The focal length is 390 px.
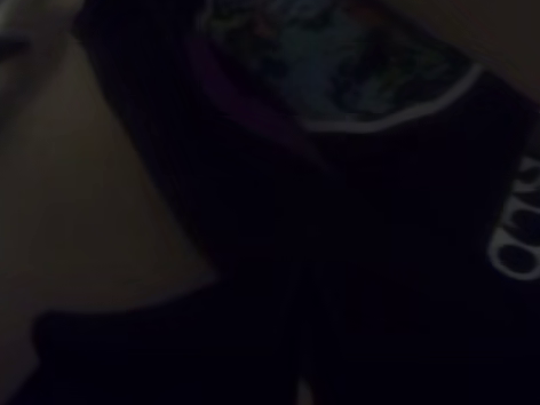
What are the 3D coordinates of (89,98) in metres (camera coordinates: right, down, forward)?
(-0.166, -0.089, 0.323)

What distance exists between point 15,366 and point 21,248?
0.107m

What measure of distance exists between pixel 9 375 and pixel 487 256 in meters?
0.374

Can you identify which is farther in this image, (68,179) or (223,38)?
(68,179)

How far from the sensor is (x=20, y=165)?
33.4 centimetres

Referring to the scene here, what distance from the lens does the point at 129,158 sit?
0.284 metres

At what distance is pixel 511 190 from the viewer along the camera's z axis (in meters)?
0.166

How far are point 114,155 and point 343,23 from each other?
19.7 cm

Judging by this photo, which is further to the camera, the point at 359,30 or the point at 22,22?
the point at 22,22

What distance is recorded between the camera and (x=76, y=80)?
0.339 meters

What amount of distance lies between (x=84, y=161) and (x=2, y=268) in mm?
138

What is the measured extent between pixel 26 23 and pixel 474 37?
0.544 metres

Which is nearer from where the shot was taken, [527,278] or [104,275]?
[527,278]

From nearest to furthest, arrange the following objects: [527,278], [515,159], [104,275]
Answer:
1. [527,278]
2. [515,159]
3. [104,275]

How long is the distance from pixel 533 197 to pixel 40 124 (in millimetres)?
408

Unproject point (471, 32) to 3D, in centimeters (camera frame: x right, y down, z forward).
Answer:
(13.7, -11.4, 22.4)

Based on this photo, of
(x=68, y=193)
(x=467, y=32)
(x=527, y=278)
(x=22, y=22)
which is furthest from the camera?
(x=22, y=22)

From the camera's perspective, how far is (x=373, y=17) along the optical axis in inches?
9.16

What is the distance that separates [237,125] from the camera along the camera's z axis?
15.6 cm

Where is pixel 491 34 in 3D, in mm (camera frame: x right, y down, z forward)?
(150, -112, 219)

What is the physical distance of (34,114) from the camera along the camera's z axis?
349mm

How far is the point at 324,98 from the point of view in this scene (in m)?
0.220

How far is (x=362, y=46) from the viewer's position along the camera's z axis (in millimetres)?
228
